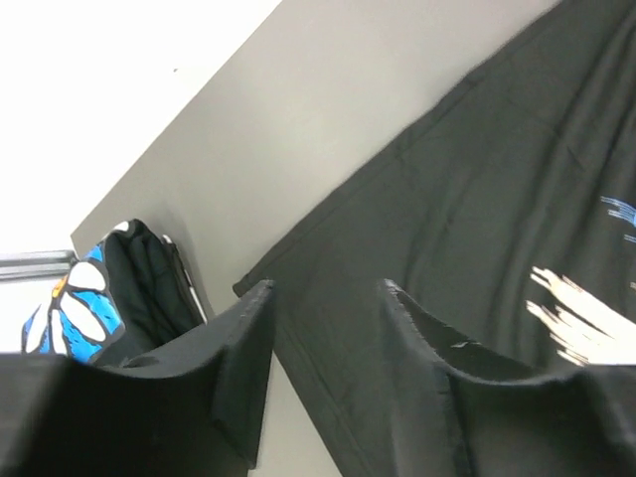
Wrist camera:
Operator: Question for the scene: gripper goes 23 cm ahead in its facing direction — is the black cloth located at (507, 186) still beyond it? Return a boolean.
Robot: false
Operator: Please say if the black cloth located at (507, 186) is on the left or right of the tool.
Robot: right
